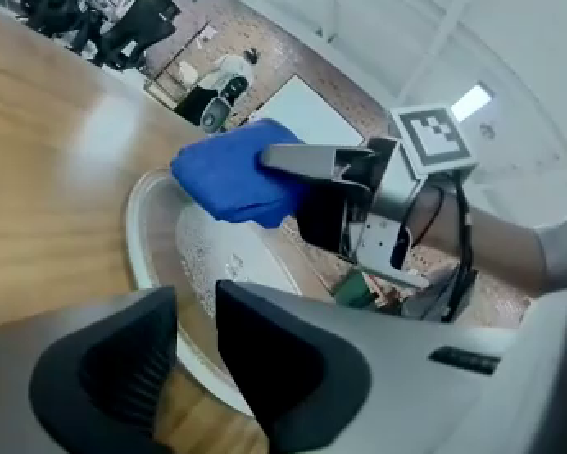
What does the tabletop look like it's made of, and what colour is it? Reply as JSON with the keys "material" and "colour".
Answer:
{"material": "wood", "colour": "light brown"}
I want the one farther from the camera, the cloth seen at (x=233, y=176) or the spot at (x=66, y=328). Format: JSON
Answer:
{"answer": "cloth seen at (x=233, y=176)"}
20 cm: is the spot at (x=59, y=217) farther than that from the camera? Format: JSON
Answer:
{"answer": false}
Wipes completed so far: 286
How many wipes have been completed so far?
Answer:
286 wipes
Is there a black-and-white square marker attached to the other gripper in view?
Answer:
Yes, a black-and-white square marker is mounted on it.
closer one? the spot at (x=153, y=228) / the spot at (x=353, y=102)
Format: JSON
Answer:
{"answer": "spot at (x=153, y=228)"}
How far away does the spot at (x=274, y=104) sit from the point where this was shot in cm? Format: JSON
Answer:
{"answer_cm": 282.0}
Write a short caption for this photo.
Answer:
A robotic gripper holds a folded blue cloth above a table in a workspace.
